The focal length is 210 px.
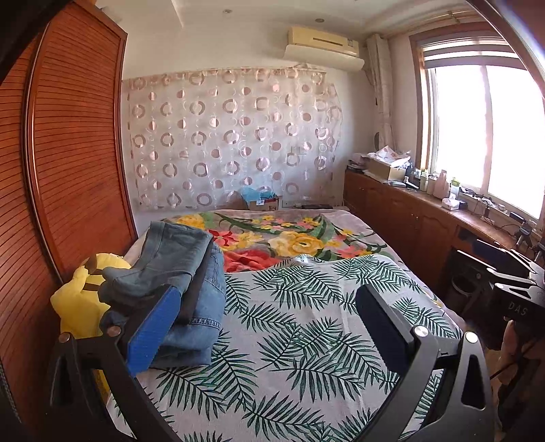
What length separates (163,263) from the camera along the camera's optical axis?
0.312 metres

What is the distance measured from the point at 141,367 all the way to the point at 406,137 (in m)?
2.276

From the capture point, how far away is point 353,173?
6.643 feet

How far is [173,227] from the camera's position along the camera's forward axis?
0.387 meters

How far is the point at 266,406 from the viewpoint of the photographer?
0.204 m

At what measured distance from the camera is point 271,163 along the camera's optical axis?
2.031 meters

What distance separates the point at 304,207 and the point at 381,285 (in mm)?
1730

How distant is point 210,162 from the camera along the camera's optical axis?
190.8cm

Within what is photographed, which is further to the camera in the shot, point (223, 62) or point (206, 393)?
point (223, 62)

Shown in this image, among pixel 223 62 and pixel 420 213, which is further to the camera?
pixel 223 62

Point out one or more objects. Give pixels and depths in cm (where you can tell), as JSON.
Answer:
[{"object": "wooden wardrobe", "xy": [68, 170]}, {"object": "floral blanket", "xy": [290, 241], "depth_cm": 114.6}, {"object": "leaf-print sheet", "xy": [307, 340], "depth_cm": 31.0}, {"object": "yellow plush toy", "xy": [82, 303]}, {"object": "cardboard box", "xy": [262, 202], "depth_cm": 194.8}]

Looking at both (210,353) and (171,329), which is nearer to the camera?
(171,329)

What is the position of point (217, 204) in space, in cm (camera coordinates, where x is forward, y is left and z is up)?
(208.5, 50.2, 25.5)

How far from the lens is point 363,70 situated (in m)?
1.698

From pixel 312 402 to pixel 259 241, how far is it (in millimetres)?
966

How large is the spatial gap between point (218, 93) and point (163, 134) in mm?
644

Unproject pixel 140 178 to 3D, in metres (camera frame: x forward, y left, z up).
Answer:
(1.816, 1.288, 0.515)

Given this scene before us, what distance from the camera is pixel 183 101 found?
160.3 cm
